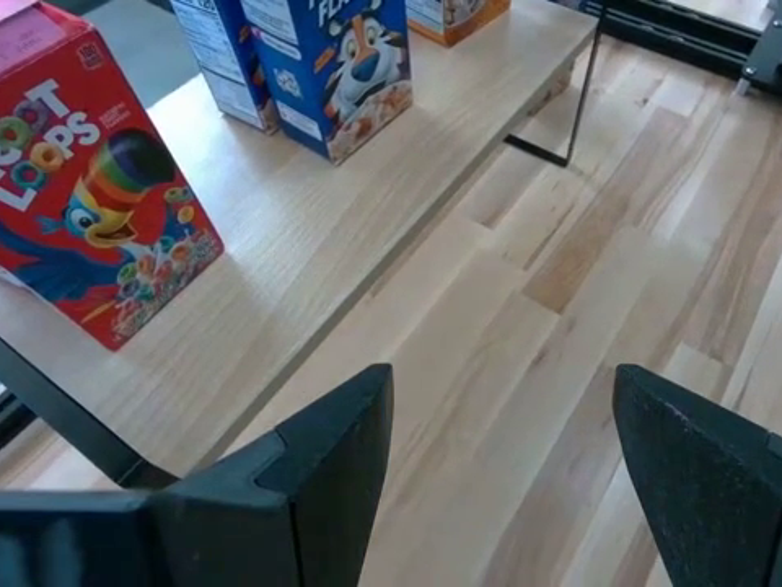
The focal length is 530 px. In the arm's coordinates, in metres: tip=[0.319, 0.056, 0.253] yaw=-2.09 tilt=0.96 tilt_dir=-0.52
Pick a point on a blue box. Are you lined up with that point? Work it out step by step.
Blue box: at (331, 41)
Where the gripper would land if it went straight down: (479, 575)
Offset right in the image ≈ -0.073 m
Offset up in the image ≈ 0.199 m
Image right, in the arm's axes = (cos(yaw), sin(yaw)) = (cos(-2.09), sin(-2.09)) = (-0.496, -0.868)
Image up, in the arm's axes = (-sin(yaw), cos(yaw)) = (0.868, -0.496)
Move = offset right · image right + offset up · image up = -0.073 · (-0.496, -0.868) + 0.199 · (0.868, -0.496) = (0.209, -0.035) m
Goal = tip + move = (0.319, 0.056) + (0.209, -0.035) = (0.528, 0.021) m
Length of the move = √(0.209² + (-0.035)²) = 0.212 m
Lined up (within 0.02 m)? 0.212 ≥ 0.02, so no
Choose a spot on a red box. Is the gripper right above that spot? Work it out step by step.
Red box: at (74, 214)
Where the gripper would land if it went straight down: (479, 575)
Offset right in the image ≈ -0.155 m
Offset up in the image ≈ 0.090 m
Image right, in the arm's axes = (cos(yaw), sin(yaw)) = (cos(-2.09), sin(-2.09)) = (-0.496, -0.868)
Image up, in the arm's axes = (-sin(yaw), cos(yaw)) = (0.868, -0.496)
Move = offset right · image right + offset up · image up = -0.155 · (-0.496, -0.868) + 0.090 · (0.868, -0.496) = (0.155, 0.090) m
Goal = tip + move = (0.319, 0.056) + (0.155, 0.090) = (0.474, 0.146) m
Length of the move = √(0.155² + 0.090²) = 0.179 m
Lined up (within 0.02 m)? 0.179 ≥ 0.02, so no
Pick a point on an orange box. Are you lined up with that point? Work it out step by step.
Orange box: at (443, 25)
Where the gripper would land if it went straight down: (479, 575)
Offset right in the image ≈ -0.023 m
Offset up in the image ≈ 0.306 m
Image right, in the arm's axes = (cos(yaw), sin(yaw)) = (cos(-2.09), sin(-2.09)) = (-0.496, -0.868)
Image up, in the arm's axes = (-sin(yaw), cos(yaw)) = (0.868, -0.496)
Move = offset right · image right + offset up · image up = -0.023 · (-0.496, -0.868) + 0.306 · (0.868, -0.496) = (0.277, -0.132) m
Goal = tip + move = (0.319, 0.056) + (0.277, -0.132) = (0.596, -0.076) m
Length of the move = √(0.277² + (-0.132)²) = 0.307 m
Lined up (within 0.02 m)? 0.307 ≥ 0.02, so no
